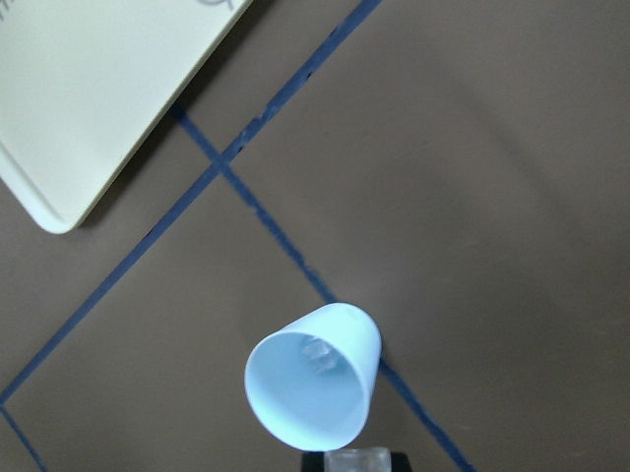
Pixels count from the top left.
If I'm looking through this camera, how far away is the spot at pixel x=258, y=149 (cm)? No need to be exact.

34

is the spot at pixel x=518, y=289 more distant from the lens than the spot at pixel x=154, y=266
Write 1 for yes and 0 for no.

0

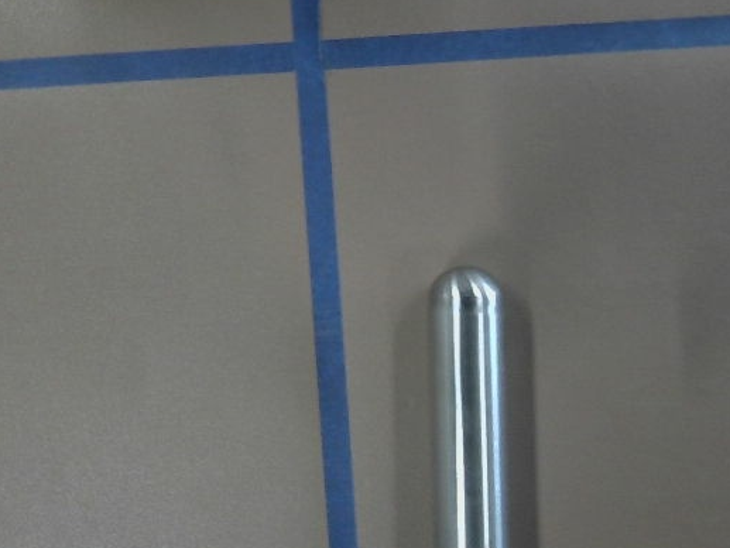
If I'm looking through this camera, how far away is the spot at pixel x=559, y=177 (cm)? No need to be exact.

22

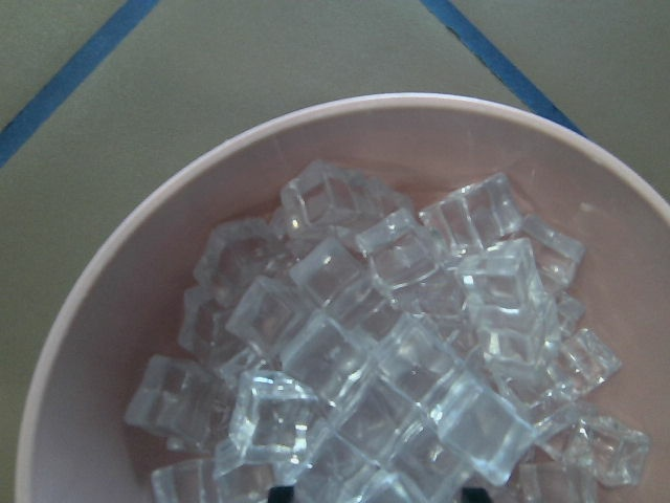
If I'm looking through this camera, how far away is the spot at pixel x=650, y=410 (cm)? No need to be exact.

17

